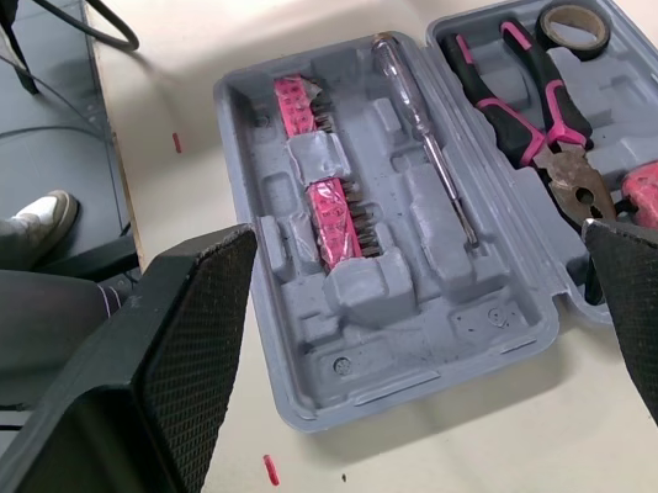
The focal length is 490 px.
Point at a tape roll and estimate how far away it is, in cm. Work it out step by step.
Location: (572, 15)
Endpoints: (539, 18), (608, 41)
Apparent size = √((608 − 539)² + (41 − 18)²) = 73 px
True size ≈ 4.4 cm
Distance from the camera = focal length × true size ÷ apparent size = 490 × 4.4 ÷ 73 = 29.5 cm
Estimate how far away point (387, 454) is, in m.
0.196
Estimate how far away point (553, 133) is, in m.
0.253
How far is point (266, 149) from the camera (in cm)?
26.9
